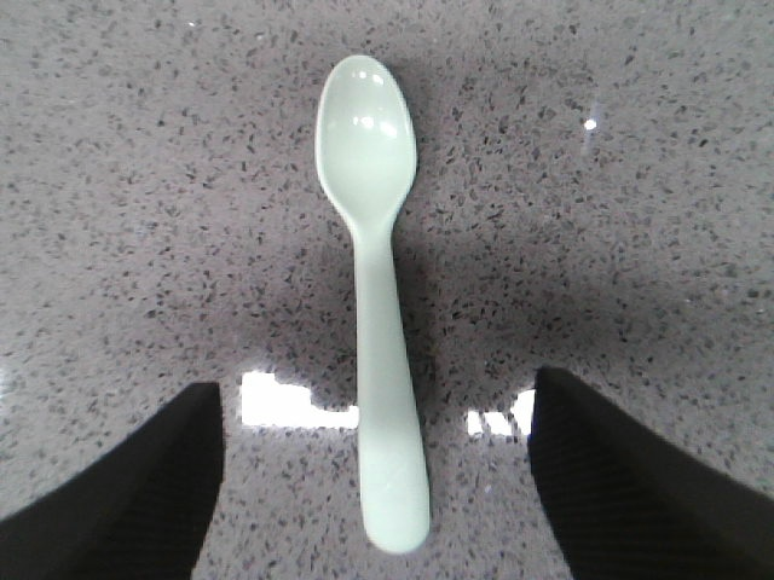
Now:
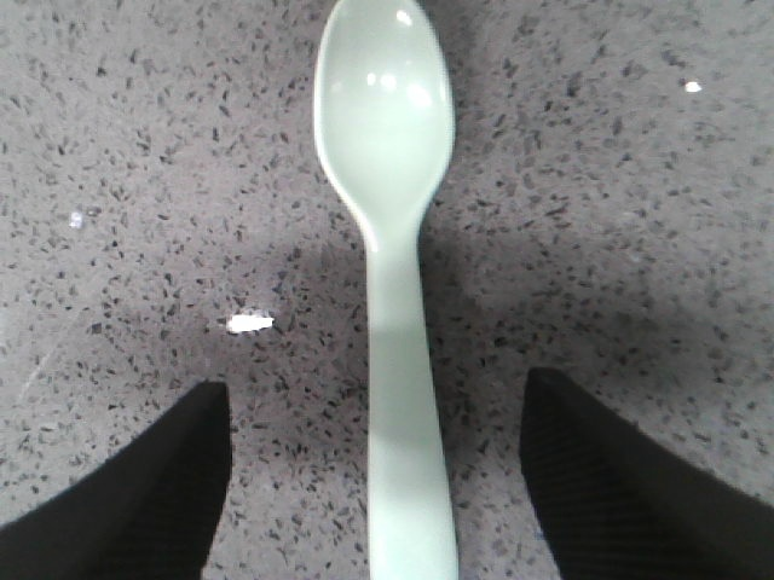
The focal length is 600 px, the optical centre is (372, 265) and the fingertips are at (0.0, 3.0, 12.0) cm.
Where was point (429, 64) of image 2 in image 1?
[397, 110]
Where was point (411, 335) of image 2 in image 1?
[389, 312]
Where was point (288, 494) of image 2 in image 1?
[297, 441]
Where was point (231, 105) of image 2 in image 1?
[256, 145]
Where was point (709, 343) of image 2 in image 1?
[614, 312]
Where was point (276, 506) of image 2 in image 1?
[287, 451]
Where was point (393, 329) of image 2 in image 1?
[375, 308]
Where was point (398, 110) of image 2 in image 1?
[375, 144]
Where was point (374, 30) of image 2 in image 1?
[357, 87]
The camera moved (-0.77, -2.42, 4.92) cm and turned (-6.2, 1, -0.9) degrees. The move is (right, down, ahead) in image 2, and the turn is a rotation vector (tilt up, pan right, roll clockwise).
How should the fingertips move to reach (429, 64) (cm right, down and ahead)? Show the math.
Match in image 1: (397, 110)
Lens distortion: small
With the camera's turn undone = (397, 110) rotated by (6.2, -1, 0.9) degrees = (390, 39)
Parallax in x = 390 - 429 = -39 px
Pixels from centre = 390 - 372 = 18 px
Depth = (focal length · move right - pixels from centre · move ahead) / parallax = (600 · (-0.77) - 18 · 4.92) / (-39) = (-462 - 88.56) / (-39) = -550.56 / (-39) = 14.1 cm
Right of the camera = (x - centre x) · depth / focal length = (429 - 372) · 14.1 / 600 = 1.3 cm
Down from the camera = (y - centre y) · depth / focal length = (64 - 265) · 14.1 / 600 = -4.7 cm
Offset = (right, down, depth) - fingertips = (1.3, -4.7, 14.1) - (0.0, 3.0, 12.0) = (1.3, -7.7, 2.1) cm
Between the fingers? no
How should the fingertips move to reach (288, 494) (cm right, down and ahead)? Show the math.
Match in image 1: (297, 441)
Lens distortion: small
With the camera's turn undone = (297, 441) rotated by (6.2, -1, 0.9) degrees = (286, 371)
Parallax in y = 371 - 494 = -123 px
Pixels from centre = 371 - 265 = 106 px
Depth = (focal length · move down - pixels from centre · move ahead) / parallax = (600 · (-2.42) - 106 · 4.92) / (-123) = (-1452 - 521.52) / (-123) = -1973.52 / (-123) = 16.0 cm
Right of the camera = (x - centre x) · depth / focal length = (288 - 372) · 16.0 / 600 = -2.2 cm
Down from the camera = (y - centre y) · depth / focal length = (494 - 265) · 16.0 / 600 = 6.1 cm
Offset = (right, down, depth) - fingertips = (-2.2, 6.1, 16.0) - (0.0, 3.0, 12.0) = (-2.2, 3.1, 4.0) cm
Between the fingers? no
